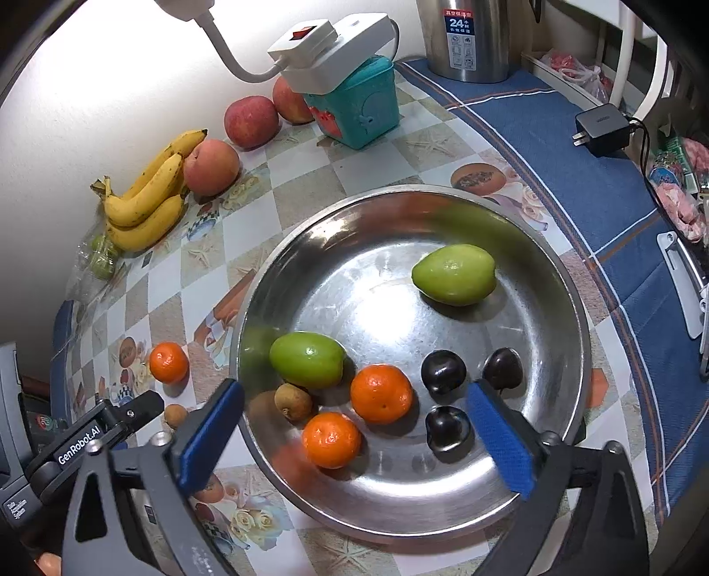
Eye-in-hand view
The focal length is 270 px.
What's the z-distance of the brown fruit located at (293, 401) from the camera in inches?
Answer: 6.5
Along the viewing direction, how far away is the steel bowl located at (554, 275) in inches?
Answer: 5.4
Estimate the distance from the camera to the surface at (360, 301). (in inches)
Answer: 7.8
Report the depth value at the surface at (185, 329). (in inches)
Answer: 9.4
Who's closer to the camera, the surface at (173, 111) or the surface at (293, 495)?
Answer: surface at (293, 495)
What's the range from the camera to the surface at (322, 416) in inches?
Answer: 6.2
